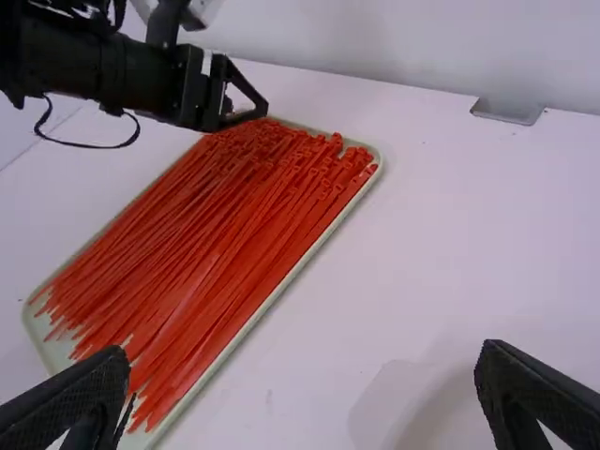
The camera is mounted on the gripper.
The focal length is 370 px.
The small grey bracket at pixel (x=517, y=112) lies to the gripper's right.
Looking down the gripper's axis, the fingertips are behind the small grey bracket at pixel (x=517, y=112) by 32.7 centimeters.
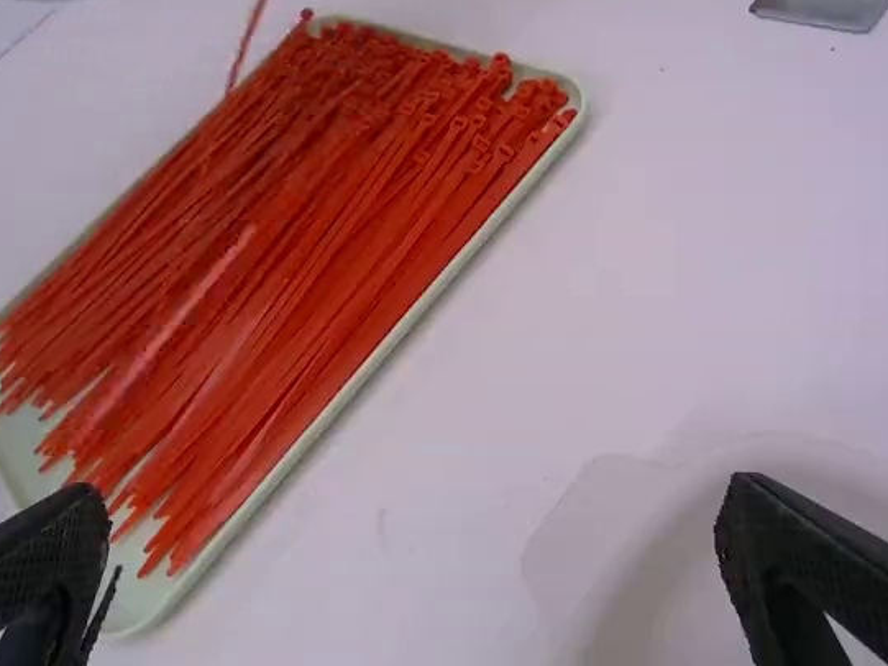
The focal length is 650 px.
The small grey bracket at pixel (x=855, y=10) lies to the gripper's right.
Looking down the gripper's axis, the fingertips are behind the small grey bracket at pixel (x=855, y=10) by 31.4 centimeters.
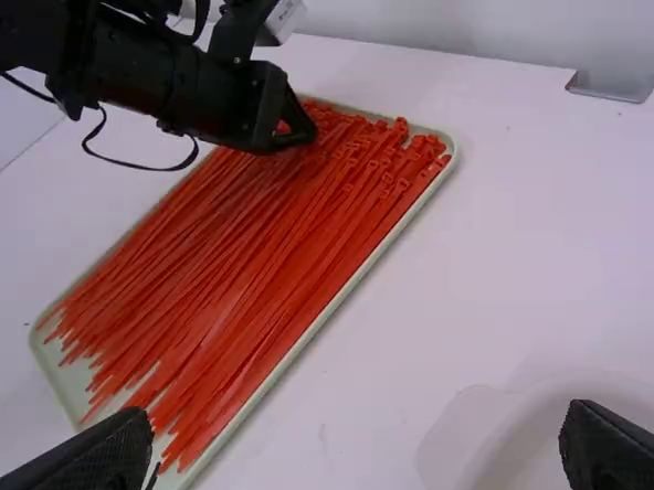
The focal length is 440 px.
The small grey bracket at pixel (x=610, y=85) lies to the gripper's right.
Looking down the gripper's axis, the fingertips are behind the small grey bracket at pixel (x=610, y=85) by 33.2 centimeters.
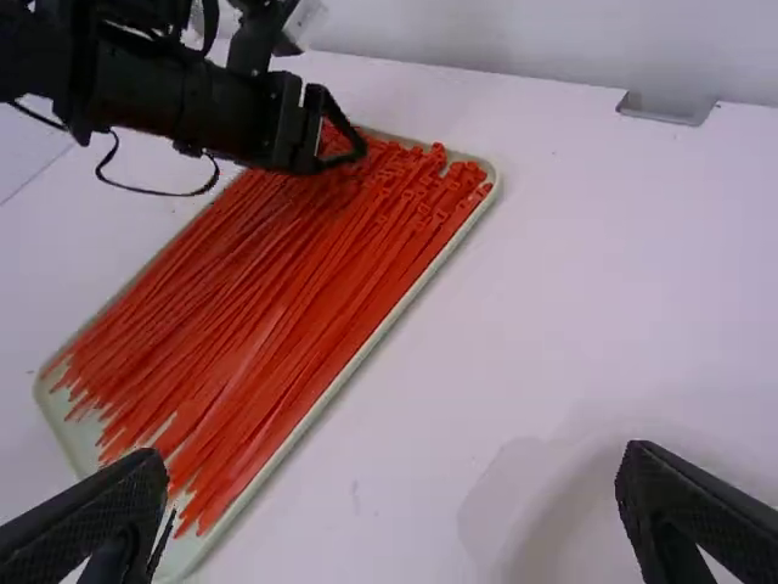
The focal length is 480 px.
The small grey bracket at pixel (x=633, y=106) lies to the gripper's right.
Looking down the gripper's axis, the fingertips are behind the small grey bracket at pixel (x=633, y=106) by 34.2 centimeters.
